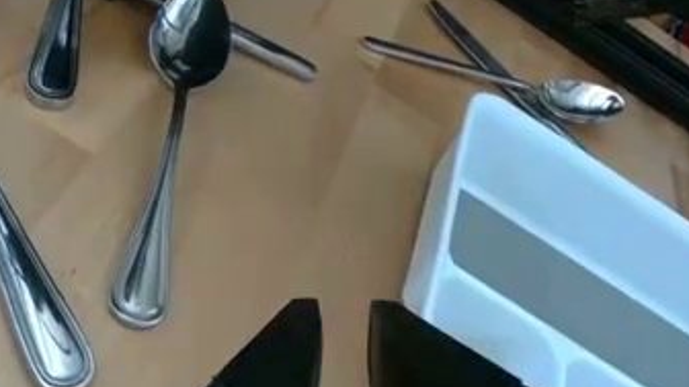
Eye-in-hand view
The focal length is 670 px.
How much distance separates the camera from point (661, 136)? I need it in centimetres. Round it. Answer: 55 cm
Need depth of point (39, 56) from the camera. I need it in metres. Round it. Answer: 0.27 m
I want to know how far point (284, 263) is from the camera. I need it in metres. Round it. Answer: 0.27 m
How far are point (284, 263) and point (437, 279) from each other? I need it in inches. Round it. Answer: 3 in
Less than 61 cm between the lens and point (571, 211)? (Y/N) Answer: Y
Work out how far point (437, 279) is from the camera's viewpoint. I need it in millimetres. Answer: 239 mm
